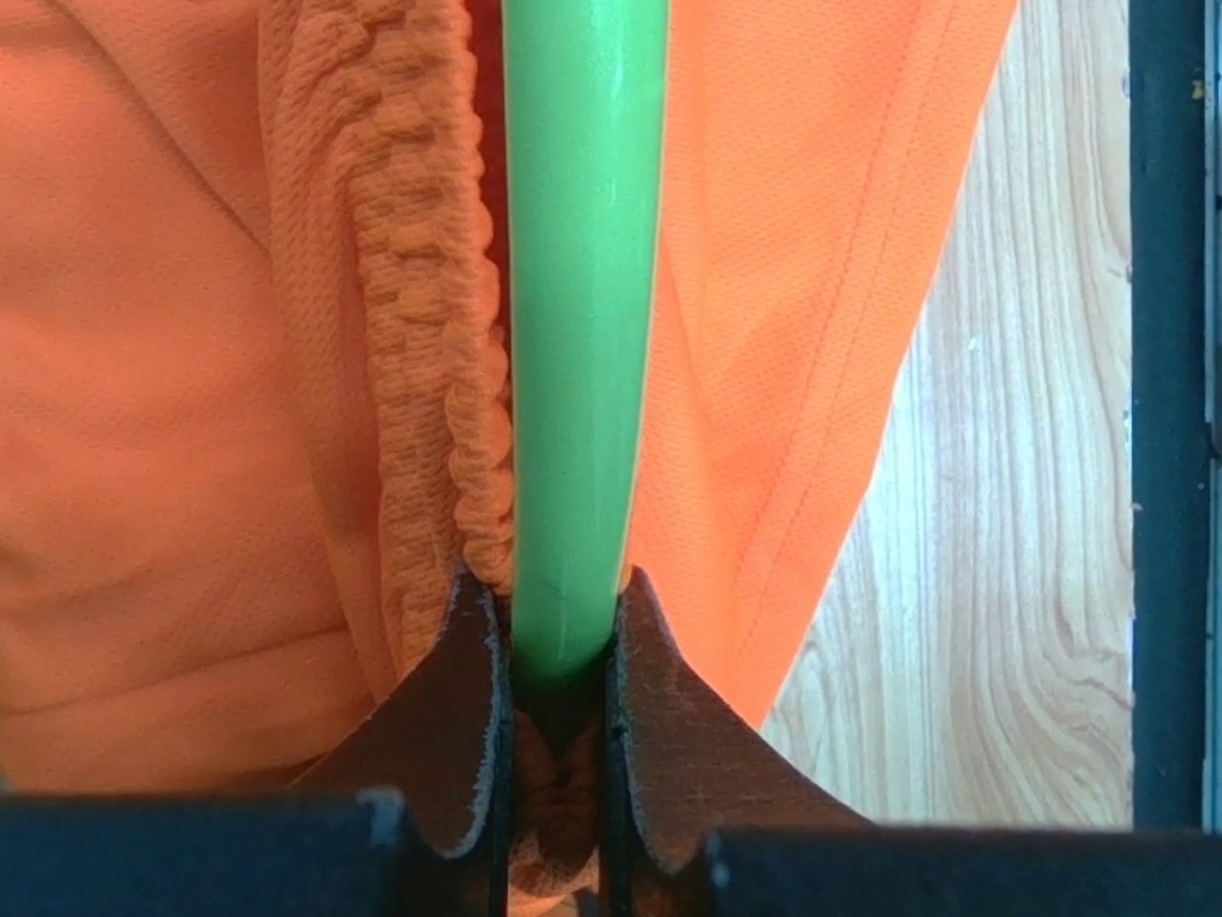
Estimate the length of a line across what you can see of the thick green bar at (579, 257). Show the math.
True size ≈ 1.3 cm
Endpoints: (510, 257), (653, 257)
Size in pixels = 653 - 510 = 143 px
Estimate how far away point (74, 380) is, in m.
0.217
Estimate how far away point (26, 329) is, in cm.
21.9
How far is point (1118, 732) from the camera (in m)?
0.274
